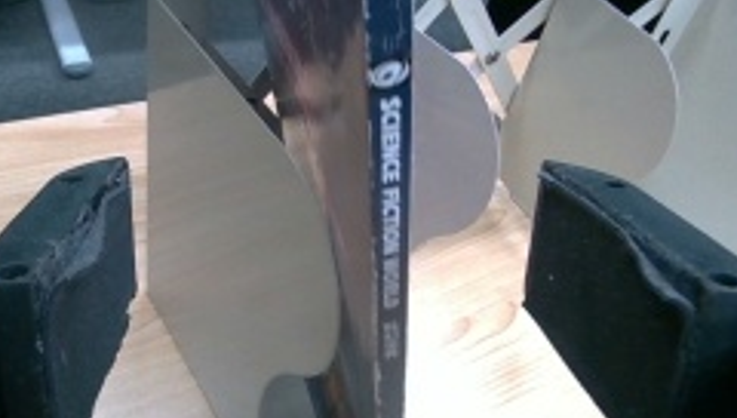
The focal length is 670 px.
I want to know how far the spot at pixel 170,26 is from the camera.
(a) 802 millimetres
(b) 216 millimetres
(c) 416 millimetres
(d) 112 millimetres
(b) 216 millimetres

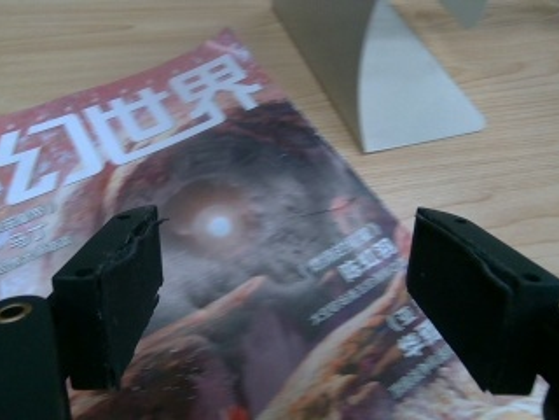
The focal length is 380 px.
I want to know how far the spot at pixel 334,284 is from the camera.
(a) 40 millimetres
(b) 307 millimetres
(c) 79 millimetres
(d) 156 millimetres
(d) 156 millimetres

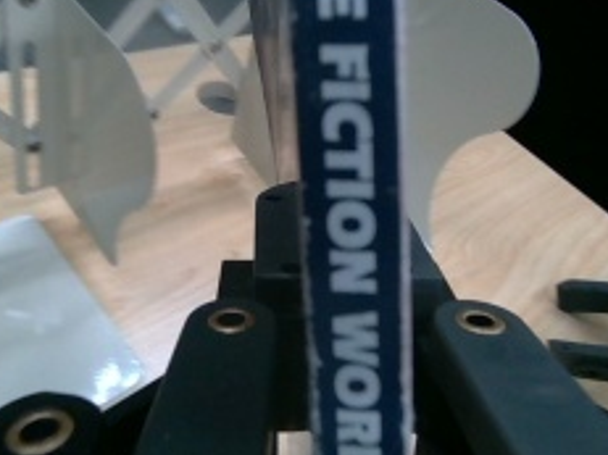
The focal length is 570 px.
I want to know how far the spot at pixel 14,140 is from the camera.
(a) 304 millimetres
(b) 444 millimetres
(a) 304 millimetres

